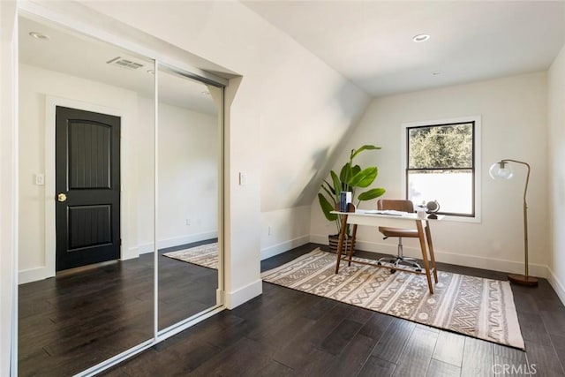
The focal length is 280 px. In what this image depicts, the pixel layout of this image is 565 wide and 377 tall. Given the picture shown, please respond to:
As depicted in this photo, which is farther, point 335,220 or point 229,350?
point 335,220

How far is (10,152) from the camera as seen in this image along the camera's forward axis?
1398mm

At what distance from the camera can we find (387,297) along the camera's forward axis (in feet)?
9.46

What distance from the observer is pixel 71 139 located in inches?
114

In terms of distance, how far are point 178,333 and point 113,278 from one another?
4.69ft

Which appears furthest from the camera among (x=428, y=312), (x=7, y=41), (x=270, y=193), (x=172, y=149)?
(x=270, y=193)

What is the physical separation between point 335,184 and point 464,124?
2.01 meters

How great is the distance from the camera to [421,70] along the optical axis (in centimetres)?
345

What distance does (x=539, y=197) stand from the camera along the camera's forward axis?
354cm

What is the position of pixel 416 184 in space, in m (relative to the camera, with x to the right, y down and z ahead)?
(2.10, -0.06, 4.41)

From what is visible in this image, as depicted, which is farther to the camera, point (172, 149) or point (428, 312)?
point (172, 149)

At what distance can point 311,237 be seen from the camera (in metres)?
5.45

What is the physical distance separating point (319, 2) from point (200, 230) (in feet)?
8.26

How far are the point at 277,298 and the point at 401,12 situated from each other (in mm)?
2798

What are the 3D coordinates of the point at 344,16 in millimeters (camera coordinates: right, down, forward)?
(511, -1412, 2303)

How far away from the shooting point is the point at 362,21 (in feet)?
7.81

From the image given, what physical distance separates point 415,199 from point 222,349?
11.8 feet

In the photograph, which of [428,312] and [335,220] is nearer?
[428,312]

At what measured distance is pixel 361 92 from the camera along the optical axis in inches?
167

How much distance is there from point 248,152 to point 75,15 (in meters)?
1.60

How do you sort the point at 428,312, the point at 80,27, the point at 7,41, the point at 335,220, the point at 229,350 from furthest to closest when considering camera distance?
1. the point at 335,220
2. the point at 428,312
3. the point at 229,350
4. the point at 80,27
5. the point at 7,41

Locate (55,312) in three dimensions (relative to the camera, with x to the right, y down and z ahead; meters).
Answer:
(-1.98, 1.08, 2.44)

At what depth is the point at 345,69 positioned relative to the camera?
3.43 m
